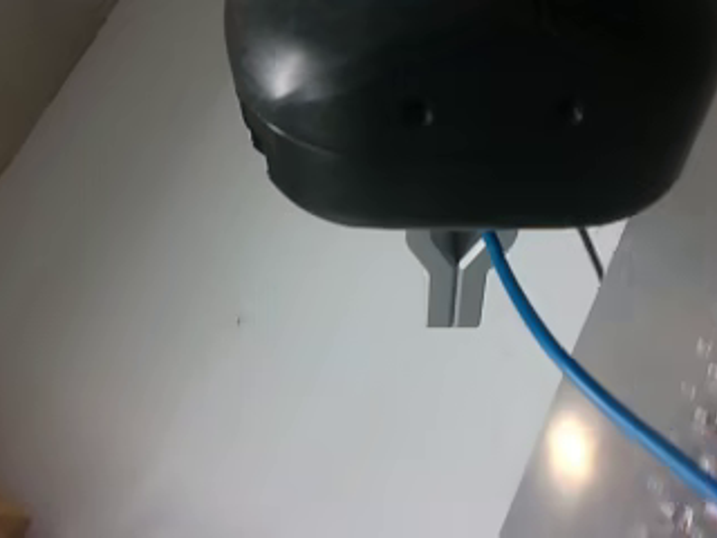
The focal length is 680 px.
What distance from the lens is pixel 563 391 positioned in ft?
0.942

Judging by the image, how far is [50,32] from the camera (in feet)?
6.927

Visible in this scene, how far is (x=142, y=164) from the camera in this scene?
5.832 ft

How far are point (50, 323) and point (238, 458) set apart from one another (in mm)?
705

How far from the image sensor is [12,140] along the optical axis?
209.5 cm

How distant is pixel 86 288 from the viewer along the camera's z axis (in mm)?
1643

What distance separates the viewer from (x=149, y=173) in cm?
174.4

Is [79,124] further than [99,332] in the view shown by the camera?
Yes

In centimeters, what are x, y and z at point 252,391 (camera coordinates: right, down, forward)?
(-19.5, 22.4, 125.8)

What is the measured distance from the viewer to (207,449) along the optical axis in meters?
1.240

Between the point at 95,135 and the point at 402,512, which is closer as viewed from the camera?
the point at 402,512

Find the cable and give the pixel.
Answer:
(590, 393)

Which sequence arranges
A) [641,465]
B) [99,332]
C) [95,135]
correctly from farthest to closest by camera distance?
1. [95,135]
2. [99,332]
3. [641,465]

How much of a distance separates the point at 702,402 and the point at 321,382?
0.968 m

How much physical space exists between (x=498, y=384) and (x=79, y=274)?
1105 mm

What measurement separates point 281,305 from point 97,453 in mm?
467

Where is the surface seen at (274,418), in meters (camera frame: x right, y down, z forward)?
(-0.148, 0.263, 1.203)

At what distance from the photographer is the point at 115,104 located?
198.3cm
